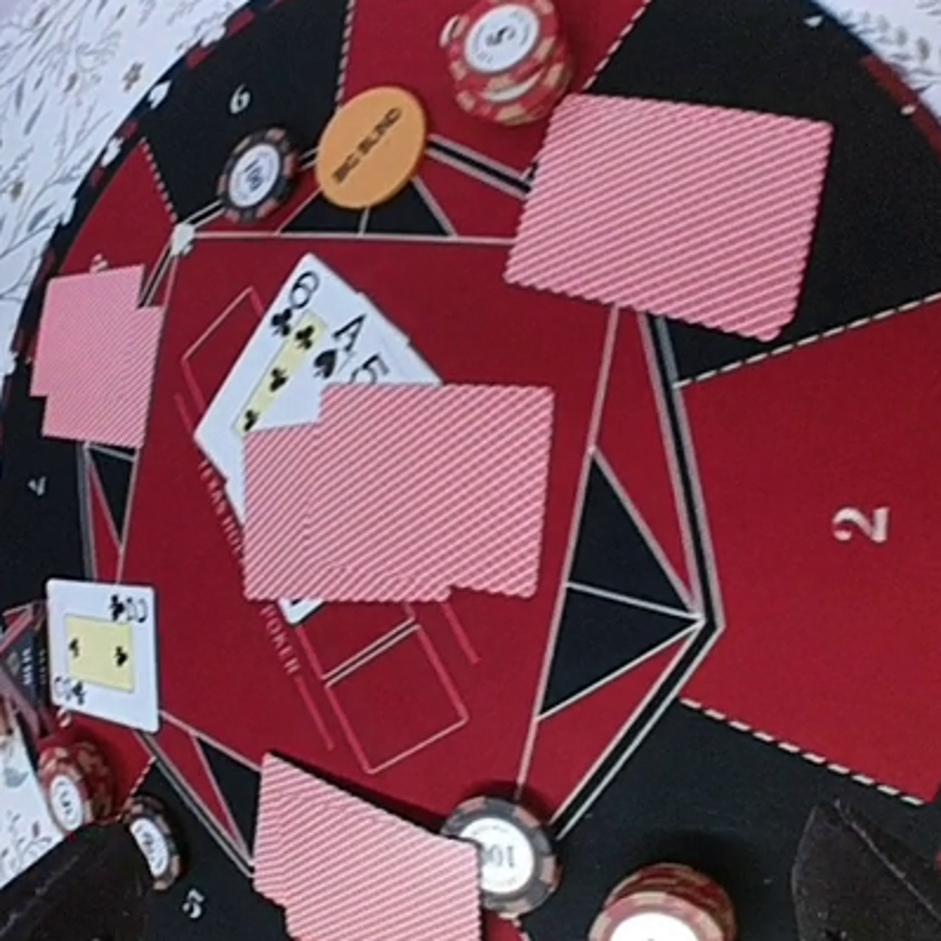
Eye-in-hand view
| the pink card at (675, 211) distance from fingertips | 19.2 centimetres. |
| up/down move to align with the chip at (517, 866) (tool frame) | Down 12.2 centimetres. |
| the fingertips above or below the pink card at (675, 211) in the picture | Below. |
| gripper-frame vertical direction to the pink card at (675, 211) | Up. |
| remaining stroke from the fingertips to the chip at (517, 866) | 8.9 centimetres. |
